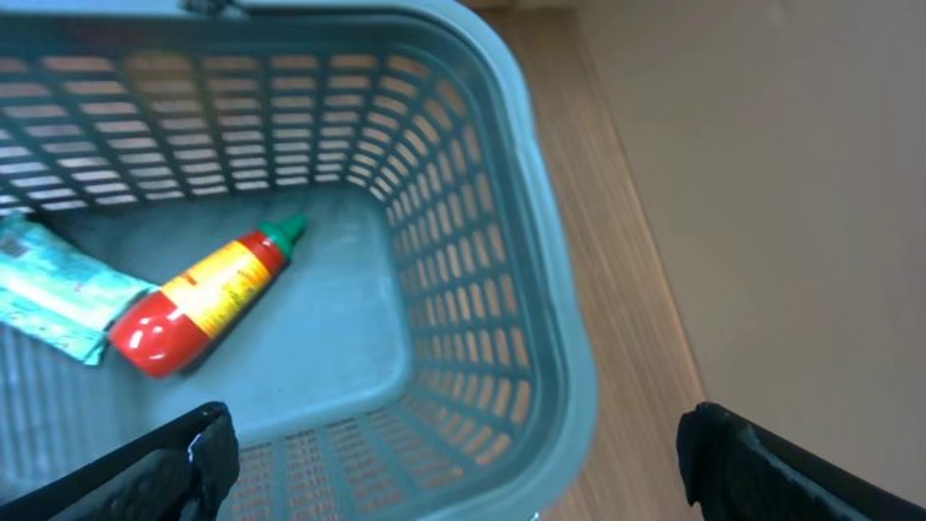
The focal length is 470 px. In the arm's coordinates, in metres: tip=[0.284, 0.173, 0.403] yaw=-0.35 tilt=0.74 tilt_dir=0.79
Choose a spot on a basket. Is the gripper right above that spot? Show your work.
Basket: at (400, 371)
Where the gripper would land: (317, 371)
Error right in the picture ≈ 0.081 m
Error up in the picture ≈ 0.001 m
Picture right, in the arm's axes = (cos(yaw), sin(yaw)) = (cos(-0.35), sin(-0.35)) = (0.939, -0.343)
Picture up, in the arm's axes = (-sin(yaw), cos(yaw)) = (0.343, 0.939)
Move = error right · picture right + error up · picture up = 0.081 · (0.939, -0.343) + 0.001 · (0.343, 0.939) = (0.076, -0.027) m
New position = tip + move = (0.284, 0.173) + (0.076, -0.027) = (0.360, 0.146) m
Length of the move = √(0.076² + (-0.027)²) = 0.081 m
Lined up (within 0.02 m)? 0.081 ≥ 0.02, so no
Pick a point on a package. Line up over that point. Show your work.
Package: at (65, 294)
Where the gripper would land: (317, 371)
Error right in the picture ≈ -0.194 m
Error up in the picture ≈ 0.060 m
Picture right, in the arm's axes = (cos(yaw), sin(yaw)) = (cos(-0.35), sin(-0.35)) = (0.939, -0.343)
Picture up, in the arm's axes = (-sin(yaw), cos(yaw)) = (0.343, 0.939)
Move = error right · picture right + error up · picture up = -0.194 · (0.939, -0.343) + 0.060 · (0.343, 0.939) = (-0.162, 0.123) m
New position = tip + move = (0.284, 0.173) + (-0.162, 0.123) = (0.122, 0.296) m
Length of the move = √((-0.162)² + 0.123²) = 0.203 m
Lined up already (within 0.02 m)? 0.203 ≥ 0.02, so no
